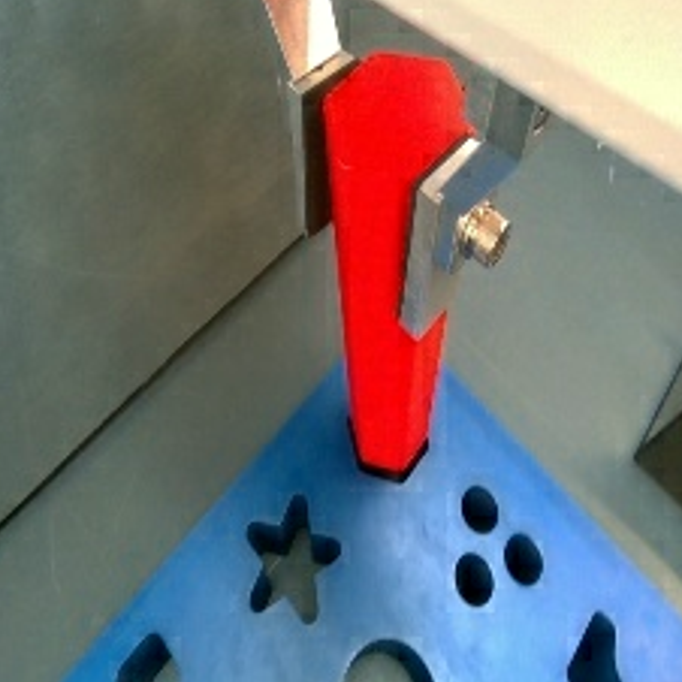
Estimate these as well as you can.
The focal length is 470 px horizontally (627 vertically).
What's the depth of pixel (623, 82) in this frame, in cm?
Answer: 6.4 centimeters
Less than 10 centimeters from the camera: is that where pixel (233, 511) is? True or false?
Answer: False
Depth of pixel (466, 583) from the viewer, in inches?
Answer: 9.6 inches
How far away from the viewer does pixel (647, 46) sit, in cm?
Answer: 6.4 centimeters
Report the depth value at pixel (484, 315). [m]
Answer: 0.348 meters
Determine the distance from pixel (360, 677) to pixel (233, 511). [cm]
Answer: 9.3 centimeters
